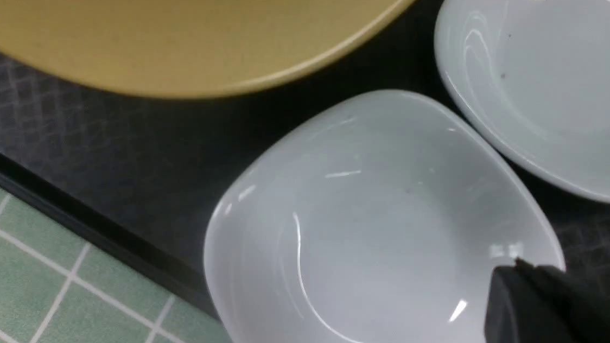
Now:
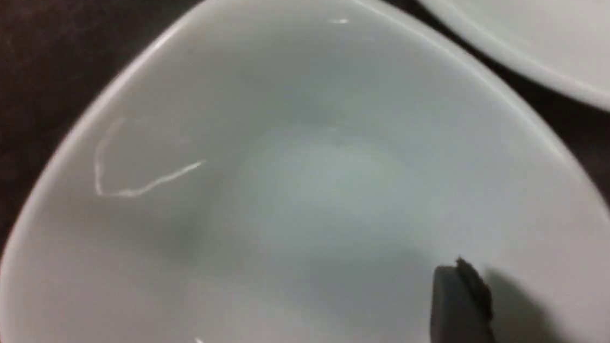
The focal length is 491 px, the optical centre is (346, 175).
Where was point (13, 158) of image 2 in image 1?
[201, 165]
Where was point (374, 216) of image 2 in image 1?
[421, 231]
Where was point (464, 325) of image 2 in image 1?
on the gripper
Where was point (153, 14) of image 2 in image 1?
[307, 99]
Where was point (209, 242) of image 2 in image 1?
[318, 231]
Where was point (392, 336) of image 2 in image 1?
[421, 308]
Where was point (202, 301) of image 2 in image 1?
[307, 266]
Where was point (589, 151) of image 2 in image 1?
[551, 215]
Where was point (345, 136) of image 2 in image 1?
[411, 180]
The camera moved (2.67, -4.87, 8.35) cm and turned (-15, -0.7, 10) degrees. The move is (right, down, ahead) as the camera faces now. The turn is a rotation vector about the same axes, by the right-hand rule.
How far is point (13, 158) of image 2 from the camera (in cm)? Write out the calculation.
In image 1: (201, 165)
Lens distortion: small
Corrected for the turn = (201, 165) rotated by (15, 0.7, -10) degrees = (192, 60)
Disparity in x = 192 - 13 = 179 px
Pixels from centre = 192 - 346 = -154 px
Depth = (focal length * move right - pixels from centre * move ahead) / disparity = (491 * 2.67 - (-154) * 8.35) / 179 = (1310.97 - (-1285.9)) / 179 = 2596.87 / 179 = 14.5 cm
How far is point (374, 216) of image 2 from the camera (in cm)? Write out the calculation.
In image 1: (421, 231)
Lens distortion: small
Corrected for the turn = (421, 231) rotated by (15, 0.7, -10) degrees = (425, 88)
Disparity in y = 88 - 216 = -128 px
Pixels from centre = 88 - 175 = -87 px
Depth = (focal length * move down - pixels from centre * move ahead) / disparity = (491 * (-4.87) - (-87) * 8.35) / (-128) = (-2391.17 - (-726.45)) / (-128) = -1664.72 / (-128) = 13.0 cm
